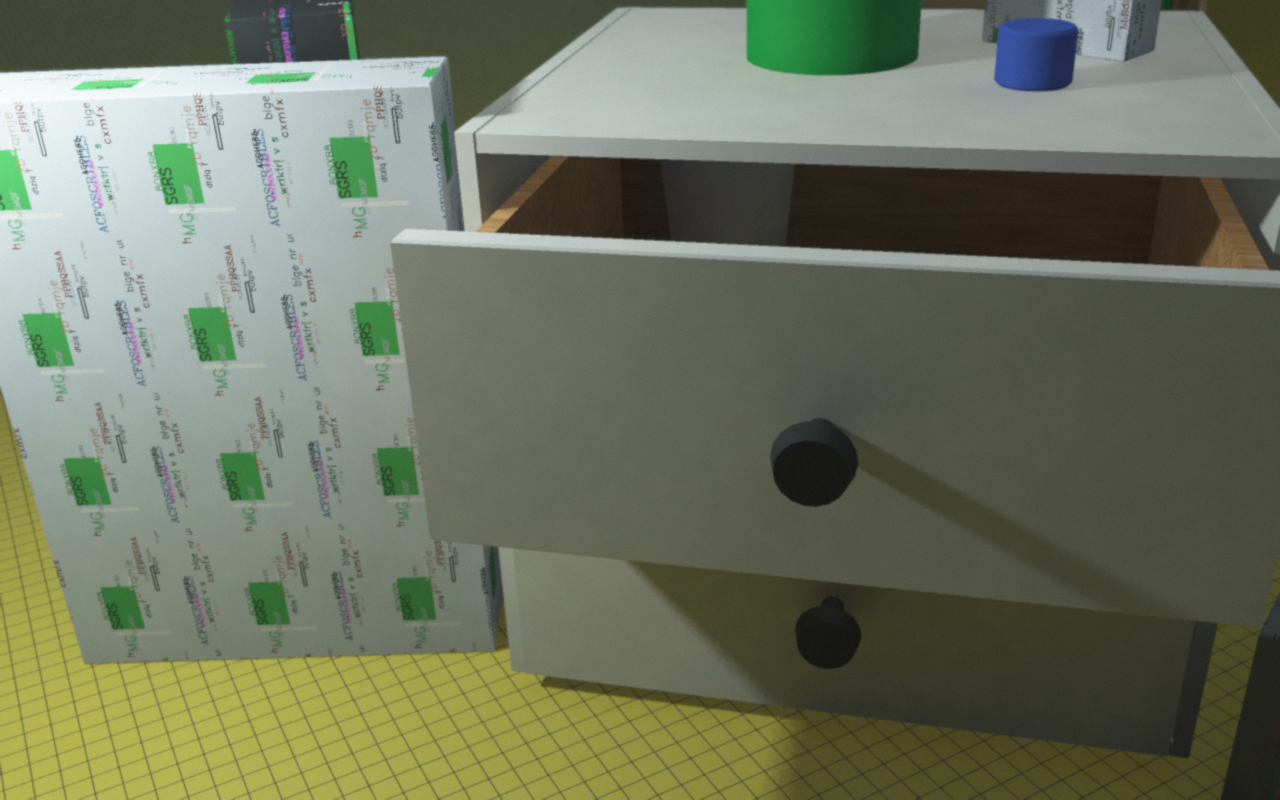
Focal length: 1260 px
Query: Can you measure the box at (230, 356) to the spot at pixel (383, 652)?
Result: 17.4 cm
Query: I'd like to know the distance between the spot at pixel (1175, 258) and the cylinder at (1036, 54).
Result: 11.6 cm
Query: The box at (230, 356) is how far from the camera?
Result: 56.2 cm
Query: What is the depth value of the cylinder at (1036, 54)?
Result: 51.7 cm
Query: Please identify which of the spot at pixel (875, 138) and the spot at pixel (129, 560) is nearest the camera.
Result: The spot at pixel (875, 138)
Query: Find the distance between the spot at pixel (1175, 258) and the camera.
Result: 55.9 cm
